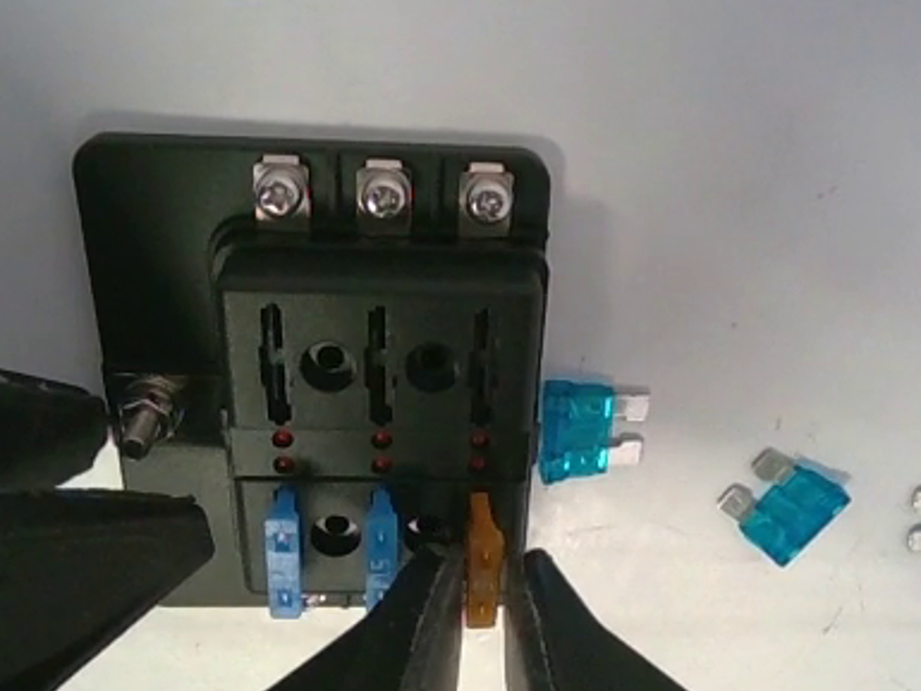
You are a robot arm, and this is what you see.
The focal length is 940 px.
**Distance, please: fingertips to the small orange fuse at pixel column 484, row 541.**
0.9 centimetres

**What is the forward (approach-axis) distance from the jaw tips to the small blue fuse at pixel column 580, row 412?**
2.5 centimetres

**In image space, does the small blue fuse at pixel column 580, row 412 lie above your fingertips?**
Yes

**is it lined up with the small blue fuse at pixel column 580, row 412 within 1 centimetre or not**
No

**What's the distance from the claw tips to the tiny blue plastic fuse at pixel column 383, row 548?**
1.4 centimetres

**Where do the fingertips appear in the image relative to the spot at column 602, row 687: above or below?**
Above

